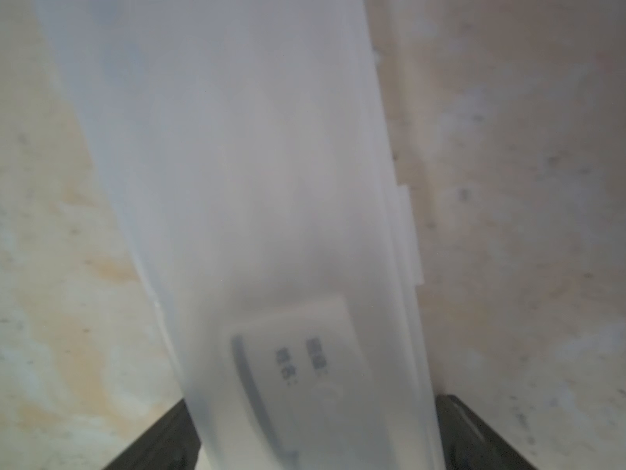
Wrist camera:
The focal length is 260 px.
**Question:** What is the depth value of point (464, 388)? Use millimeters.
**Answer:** ~89 mm

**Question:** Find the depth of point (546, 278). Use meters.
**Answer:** ~0.081 m

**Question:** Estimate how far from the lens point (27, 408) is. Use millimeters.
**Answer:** ~103 mm

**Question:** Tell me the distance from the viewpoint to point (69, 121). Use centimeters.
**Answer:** ~8.4 cm

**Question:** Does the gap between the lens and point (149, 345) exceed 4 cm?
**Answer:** Yes

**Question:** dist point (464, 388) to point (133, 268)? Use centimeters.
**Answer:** ~11.9 cm

